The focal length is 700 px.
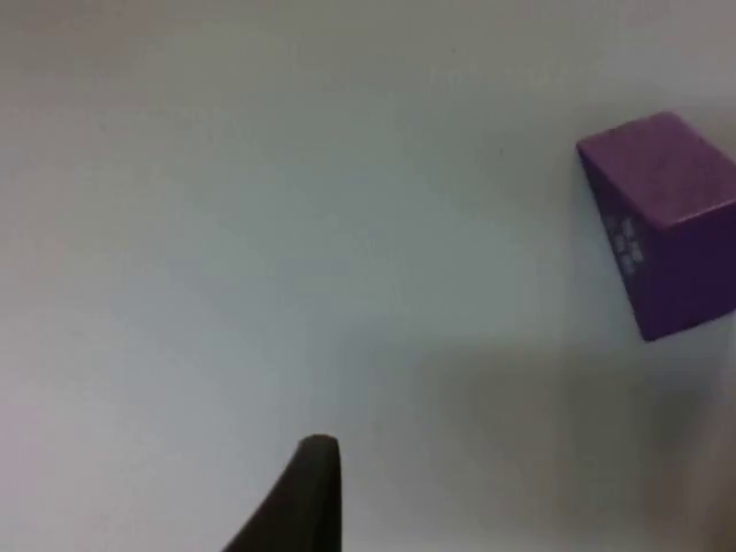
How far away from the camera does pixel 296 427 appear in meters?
0.188

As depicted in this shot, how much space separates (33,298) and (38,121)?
0.046 metres

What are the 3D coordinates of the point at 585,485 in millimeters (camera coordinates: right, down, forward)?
(60, 52, 194)

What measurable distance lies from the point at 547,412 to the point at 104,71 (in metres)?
0.150

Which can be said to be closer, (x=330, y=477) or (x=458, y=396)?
(x=330, y=477)

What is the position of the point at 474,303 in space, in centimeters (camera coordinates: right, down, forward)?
(3.0, 0.2, 19.2)

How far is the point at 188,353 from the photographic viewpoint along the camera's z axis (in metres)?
0.186

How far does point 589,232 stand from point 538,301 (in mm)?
24

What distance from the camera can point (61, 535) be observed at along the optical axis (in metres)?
0.184

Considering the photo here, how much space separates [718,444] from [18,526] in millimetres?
189

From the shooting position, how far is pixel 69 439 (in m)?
0.184

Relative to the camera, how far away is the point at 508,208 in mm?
193

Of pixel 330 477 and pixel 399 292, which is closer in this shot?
pixel 330 477

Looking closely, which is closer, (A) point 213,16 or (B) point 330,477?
(B) point 330,477

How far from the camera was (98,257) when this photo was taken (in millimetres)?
185

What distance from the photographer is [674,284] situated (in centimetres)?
17.3

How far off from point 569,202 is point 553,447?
0.068 meters

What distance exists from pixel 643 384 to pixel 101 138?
16.0cm

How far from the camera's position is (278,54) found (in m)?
0.189

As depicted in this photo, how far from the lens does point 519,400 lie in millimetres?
192

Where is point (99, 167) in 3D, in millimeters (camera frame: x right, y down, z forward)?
(-70, -34, 186)
